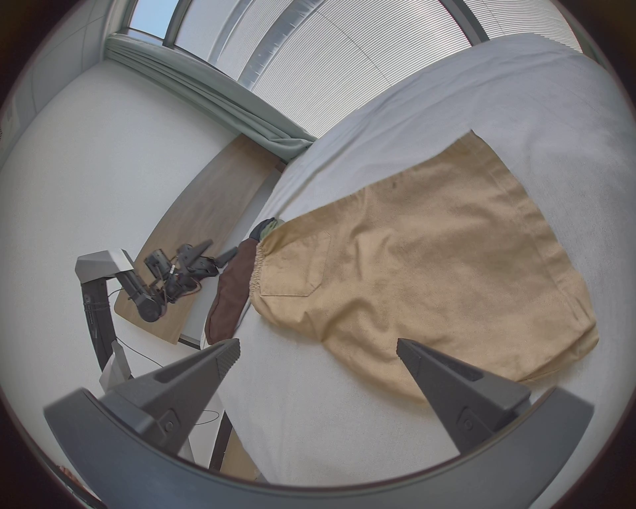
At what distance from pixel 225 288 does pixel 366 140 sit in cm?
63.7

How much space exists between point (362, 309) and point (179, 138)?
59.17 inches

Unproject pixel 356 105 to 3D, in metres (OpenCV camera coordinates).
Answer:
(0.256, -0.971, 0.881)

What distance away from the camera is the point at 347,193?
14.07 inches

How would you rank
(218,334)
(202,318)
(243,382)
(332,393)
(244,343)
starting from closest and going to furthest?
(332,393) < (243,382) < (244,343) < (218,334) < (202,318)

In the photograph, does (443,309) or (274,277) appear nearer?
(443,309)

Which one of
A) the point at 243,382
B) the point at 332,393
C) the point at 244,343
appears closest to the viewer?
the point at 332,393

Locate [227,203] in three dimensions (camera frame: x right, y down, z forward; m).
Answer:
(-0.573, -0.327, 0.996)

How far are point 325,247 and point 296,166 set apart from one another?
3.048ft

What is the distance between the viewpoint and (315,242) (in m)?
0.31

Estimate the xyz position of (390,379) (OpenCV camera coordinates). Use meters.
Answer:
(0.063, 0.106, 0.120)

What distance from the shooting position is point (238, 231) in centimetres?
103.2

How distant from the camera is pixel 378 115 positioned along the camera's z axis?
0.49m

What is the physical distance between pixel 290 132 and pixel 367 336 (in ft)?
4.44

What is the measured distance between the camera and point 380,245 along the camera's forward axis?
19.9 centimetres

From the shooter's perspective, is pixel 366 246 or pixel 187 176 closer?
pixel 366 246

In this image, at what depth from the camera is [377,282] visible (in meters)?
0.17

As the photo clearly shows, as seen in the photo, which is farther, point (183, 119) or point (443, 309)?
point (183, 119)

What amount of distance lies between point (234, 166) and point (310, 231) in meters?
1.09

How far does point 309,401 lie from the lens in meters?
0.17

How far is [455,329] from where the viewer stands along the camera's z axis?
11.0cm

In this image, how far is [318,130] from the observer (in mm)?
1089

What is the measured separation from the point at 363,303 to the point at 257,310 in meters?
0.23
